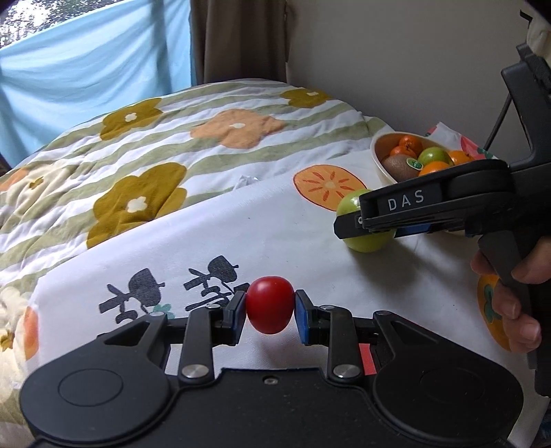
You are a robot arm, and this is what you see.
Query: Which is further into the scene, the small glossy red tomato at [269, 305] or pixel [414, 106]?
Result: pixel [414, 106]
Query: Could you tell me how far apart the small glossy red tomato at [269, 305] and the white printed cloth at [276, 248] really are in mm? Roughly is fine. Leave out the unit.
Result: 92
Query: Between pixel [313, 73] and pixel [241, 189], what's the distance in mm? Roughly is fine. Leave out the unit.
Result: 1207
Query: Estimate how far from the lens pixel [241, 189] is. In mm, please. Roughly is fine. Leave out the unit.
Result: 276
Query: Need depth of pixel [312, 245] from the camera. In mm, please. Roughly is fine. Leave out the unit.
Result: 226
